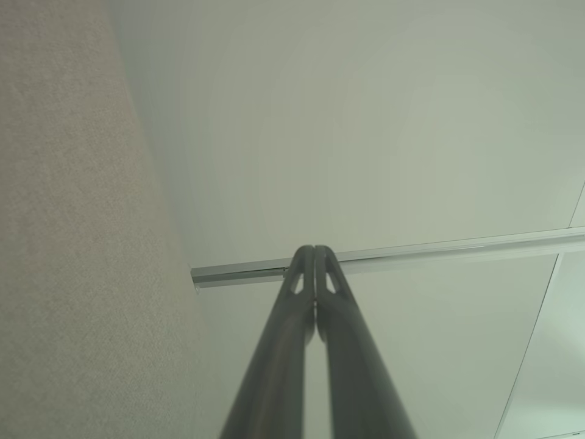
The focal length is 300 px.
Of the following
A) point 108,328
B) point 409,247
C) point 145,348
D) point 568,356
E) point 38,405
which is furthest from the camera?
point 568,356

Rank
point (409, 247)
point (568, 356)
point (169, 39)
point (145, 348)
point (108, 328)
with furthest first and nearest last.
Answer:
point (568, 356), point (409, 247), point (169, 39), point (145, 348), point (108, 328)

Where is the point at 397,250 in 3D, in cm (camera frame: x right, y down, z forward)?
(27.8, 8.1, 76.8)

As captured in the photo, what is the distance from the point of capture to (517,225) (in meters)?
0.740

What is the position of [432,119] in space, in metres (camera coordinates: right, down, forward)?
(0.309, -0.220, 0.636)

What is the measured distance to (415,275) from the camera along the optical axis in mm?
785

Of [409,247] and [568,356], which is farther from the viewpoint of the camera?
[568,356]

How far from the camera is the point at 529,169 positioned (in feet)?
2.222

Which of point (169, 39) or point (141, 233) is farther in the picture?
point (169, 39)

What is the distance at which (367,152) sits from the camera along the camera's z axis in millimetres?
665

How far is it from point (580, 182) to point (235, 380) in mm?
1135

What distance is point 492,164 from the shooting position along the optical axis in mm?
675

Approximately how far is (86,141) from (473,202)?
77.4 centimetres

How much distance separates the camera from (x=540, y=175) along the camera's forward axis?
2.243 feet

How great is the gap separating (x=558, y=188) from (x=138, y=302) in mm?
939

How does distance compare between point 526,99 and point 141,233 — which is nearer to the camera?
point 141,233

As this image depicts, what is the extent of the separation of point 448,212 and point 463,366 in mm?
581

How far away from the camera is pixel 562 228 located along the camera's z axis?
29.21 inches

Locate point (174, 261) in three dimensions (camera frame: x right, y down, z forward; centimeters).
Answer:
(-14.8, 5.3, 39.1)

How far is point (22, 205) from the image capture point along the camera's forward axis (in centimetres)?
18.8

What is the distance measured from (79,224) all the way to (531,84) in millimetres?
827

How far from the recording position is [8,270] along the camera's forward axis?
0.172m

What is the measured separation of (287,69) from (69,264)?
51.9cm
